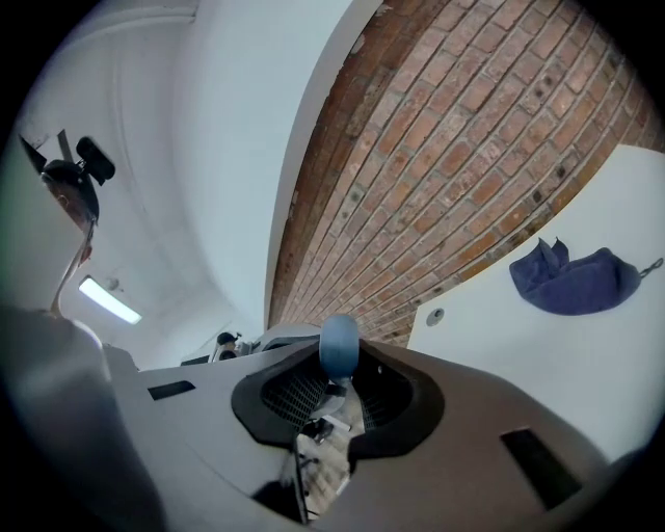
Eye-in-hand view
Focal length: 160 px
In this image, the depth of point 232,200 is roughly 70.3 centimetres.
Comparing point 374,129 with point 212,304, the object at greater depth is point 212,304.
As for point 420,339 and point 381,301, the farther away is point 381,301.
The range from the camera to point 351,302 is 85.3 centimetres.
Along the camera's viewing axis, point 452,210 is 37.7 centimetres out.
